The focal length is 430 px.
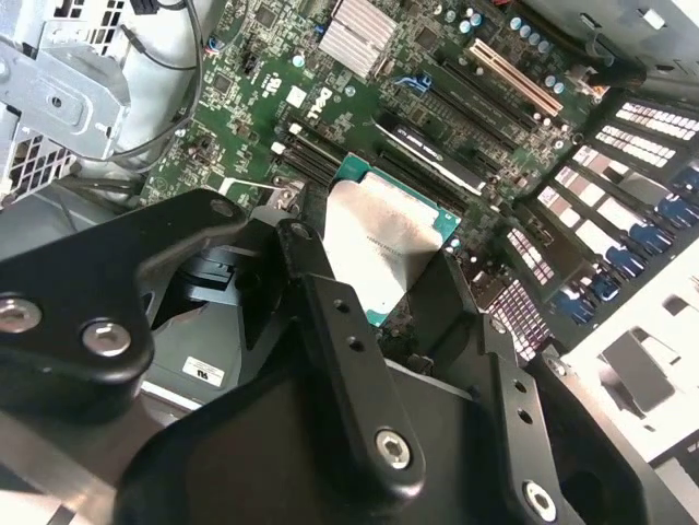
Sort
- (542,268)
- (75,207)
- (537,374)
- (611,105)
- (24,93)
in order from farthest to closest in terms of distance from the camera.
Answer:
(75,207) → (611,105) → (542,268) → (24,93) → (537,374)

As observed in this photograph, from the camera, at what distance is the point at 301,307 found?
0.285 feet

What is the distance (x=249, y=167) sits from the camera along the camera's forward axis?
365mm

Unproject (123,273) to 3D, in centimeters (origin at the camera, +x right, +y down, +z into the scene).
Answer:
(-3.8, 0.2, 7.3)

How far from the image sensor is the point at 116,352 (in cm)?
6.0

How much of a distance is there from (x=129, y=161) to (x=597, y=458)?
1.314 feet

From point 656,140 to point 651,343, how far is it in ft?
0.878

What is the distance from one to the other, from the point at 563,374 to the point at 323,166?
0.928 ft

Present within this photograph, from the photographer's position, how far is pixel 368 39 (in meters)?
0.312

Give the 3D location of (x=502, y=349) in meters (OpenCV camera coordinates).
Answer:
(0.039, 0.023, 0.109)

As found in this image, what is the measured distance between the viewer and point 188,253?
0.090m

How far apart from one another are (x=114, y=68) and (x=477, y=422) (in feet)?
1.039

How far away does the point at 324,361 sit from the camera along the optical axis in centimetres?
7.3

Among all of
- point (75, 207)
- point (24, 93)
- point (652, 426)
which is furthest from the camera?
point (652, 426)

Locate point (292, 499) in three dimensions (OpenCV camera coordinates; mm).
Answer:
(-7, 32, 57)

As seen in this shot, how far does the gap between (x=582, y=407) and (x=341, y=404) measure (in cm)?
6.5

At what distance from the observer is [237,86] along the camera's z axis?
33.4 centimetres

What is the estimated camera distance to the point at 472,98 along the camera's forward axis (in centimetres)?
33.5

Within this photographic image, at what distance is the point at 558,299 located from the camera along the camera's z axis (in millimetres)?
291

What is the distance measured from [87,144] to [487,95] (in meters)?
0.286

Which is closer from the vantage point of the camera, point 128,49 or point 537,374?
point 537,374

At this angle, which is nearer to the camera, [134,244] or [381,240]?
[134,244]

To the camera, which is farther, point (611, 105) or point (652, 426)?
point (652, 426)
